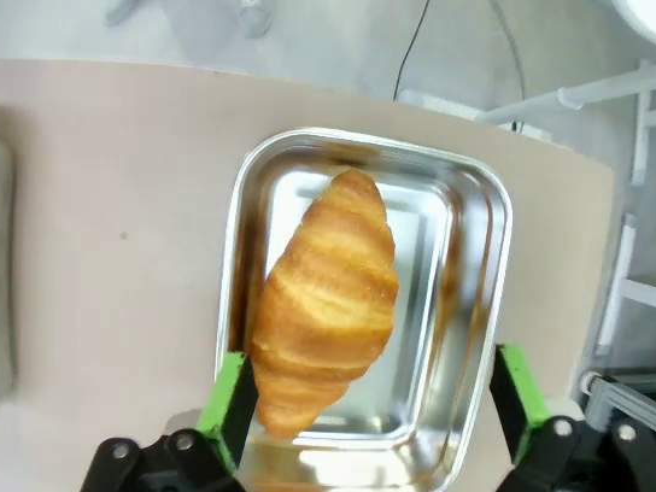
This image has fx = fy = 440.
How far does the golden-brown croissant bread near [328, 298] sit from the shiny steel container near [484, 220]? I need it in inches. A rough figure will do. -> My estimate is 3 inches.
Planning a pinch grasp: is the golden-brown croissant bread near [328, 298] narrower than the 1.1 inches finger gap? -> No
Distance of the shiny steel container near [484, 220] from the lens? I need it in inches. A rough figure will do. -> I'd estimate 8 inches.
